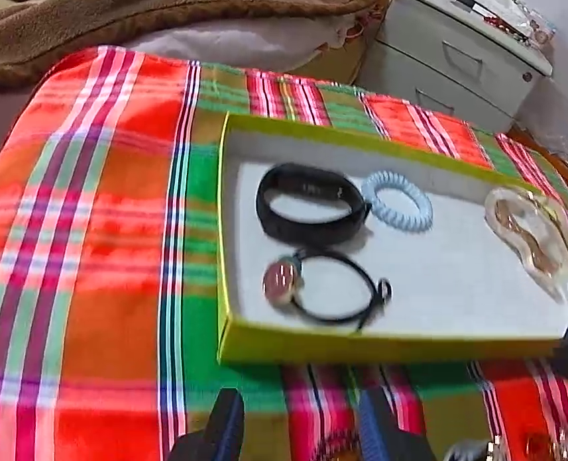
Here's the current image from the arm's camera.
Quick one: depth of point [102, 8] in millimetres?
395 mm
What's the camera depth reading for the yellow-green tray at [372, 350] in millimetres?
165 mm
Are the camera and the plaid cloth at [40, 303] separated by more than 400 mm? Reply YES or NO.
NO
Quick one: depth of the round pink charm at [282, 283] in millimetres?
183 mm
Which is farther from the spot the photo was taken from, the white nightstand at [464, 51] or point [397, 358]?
The white nightstand at [464, 51]
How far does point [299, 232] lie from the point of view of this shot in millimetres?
213 mm
